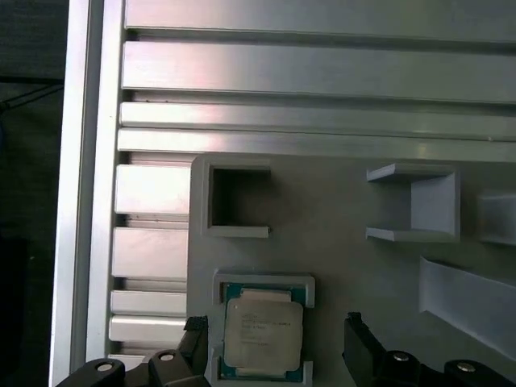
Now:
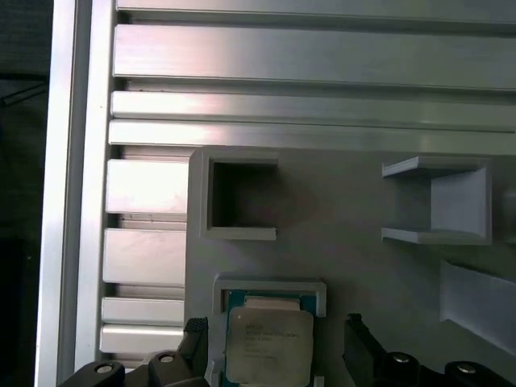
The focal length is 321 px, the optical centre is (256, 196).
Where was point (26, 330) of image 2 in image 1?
[28, 328]
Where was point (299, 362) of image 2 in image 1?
[290, 348]
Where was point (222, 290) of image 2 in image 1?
[221, 283]
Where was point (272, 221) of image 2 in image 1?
[265, 221]
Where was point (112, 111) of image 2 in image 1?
[121, 120]
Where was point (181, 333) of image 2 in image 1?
[182, 324]
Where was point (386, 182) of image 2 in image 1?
[370, 186]
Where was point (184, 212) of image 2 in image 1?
[186, 213]
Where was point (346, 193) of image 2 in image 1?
[333, 195]
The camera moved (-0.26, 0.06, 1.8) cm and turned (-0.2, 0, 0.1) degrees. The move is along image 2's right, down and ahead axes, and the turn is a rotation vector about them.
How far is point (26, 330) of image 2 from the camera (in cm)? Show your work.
Match in image 1: (28, 328)
Lens distortion: small
Corrected for the turn = (28, 328) rotated by (0.2, 0, -0.1) degrees = (29, 327)
Disparity in x = 29 - 26 = 3 px, too small to triangulate
Estimated depth ~ 102.0 cm
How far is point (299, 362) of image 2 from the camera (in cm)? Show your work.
Match in image 1: (290, 348)
Lens distortion: small
Corrected for the turn = (290, 348) rotated by (0.2, 0, -0.1) degrees = (290, 347)
Disparity in y = 347 - 362 = -15 px
Pixels from centre = 347 - 196 = 151 px
Depth = (focal length * move down - pixels from centre * move ahead) / disparity = (321 * 0.06 - 151 * 1.8) / (-15) = (19.26 - 271.8) / (-15) = -252.54 / (-15) = 16.8 cm
